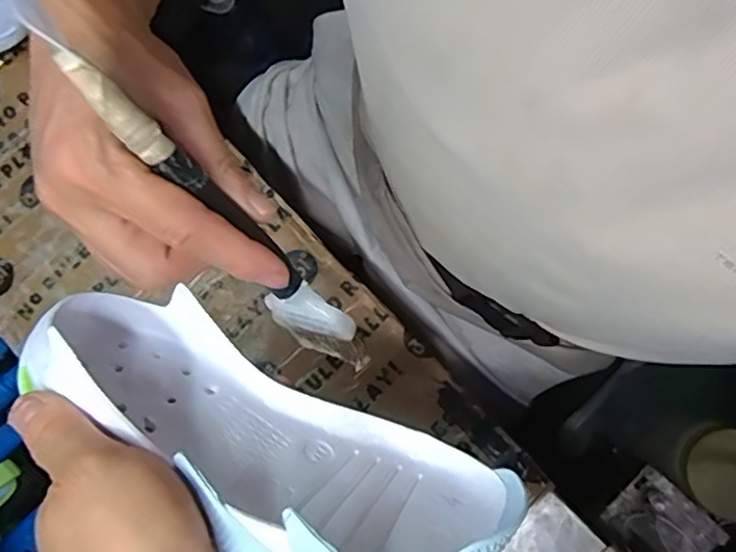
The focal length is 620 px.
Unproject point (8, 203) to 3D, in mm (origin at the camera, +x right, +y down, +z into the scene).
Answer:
(-303, -63, 549)

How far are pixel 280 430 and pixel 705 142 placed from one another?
0.22 meters

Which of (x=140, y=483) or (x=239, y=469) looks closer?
(x=140, y=483)

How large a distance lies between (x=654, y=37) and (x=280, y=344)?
15.95 inches

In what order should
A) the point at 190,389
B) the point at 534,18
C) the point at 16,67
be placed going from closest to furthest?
the point at 534,18 < the point at 190,389 < the point at 16,67

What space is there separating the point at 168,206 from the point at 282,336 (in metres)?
0.28

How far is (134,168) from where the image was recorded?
0.24 meters

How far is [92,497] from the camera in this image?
0.755 ft

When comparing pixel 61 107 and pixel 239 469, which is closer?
pixel 61 107

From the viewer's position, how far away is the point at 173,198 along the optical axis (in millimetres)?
246

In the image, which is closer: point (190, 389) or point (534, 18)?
point (534, 18)

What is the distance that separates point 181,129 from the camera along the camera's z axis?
260 mm

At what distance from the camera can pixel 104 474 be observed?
235 mm

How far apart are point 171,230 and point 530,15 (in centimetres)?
15.6

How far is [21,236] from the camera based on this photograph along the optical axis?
54.4 cm

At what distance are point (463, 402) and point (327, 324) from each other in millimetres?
226

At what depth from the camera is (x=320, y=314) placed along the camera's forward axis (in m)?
0.30

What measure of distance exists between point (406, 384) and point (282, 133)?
0.28 m

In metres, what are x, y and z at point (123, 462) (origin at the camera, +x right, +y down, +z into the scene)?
(-0.089, 0.068, 0.239)

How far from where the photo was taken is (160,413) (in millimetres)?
295

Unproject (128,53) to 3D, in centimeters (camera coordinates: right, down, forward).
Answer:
(-9.7, -9.2, 25.7)

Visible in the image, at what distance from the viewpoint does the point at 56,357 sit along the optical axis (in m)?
0.28

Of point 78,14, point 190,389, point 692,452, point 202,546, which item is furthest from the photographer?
point 692,452
